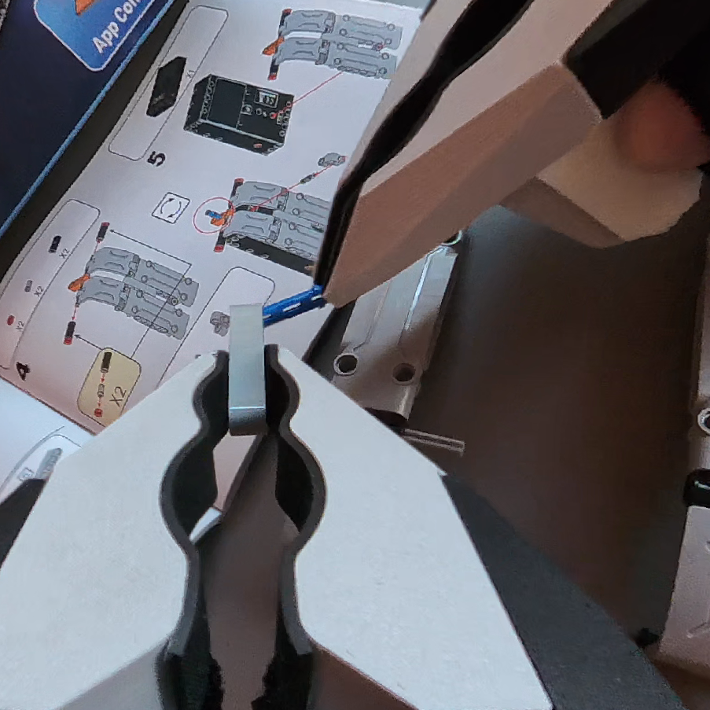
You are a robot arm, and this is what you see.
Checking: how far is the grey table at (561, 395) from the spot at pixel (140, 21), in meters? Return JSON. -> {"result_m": 0.182}
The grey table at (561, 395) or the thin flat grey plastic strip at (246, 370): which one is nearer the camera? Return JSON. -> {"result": "thin flat grey plastic strip"}
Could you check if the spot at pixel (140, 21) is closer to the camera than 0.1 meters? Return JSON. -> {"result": false}
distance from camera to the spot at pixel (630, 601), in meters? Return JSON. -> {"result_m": 0.164}
